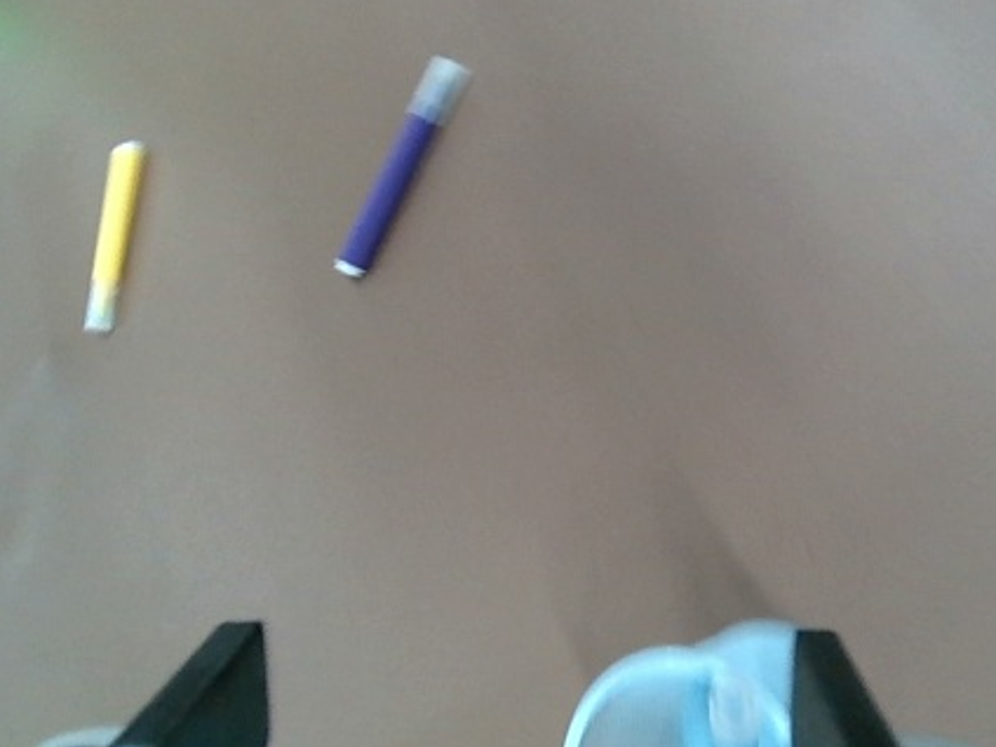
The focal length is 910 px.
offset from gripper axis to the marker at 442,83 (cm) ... left by 7; up by 15
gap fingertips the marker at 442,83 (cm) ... 39
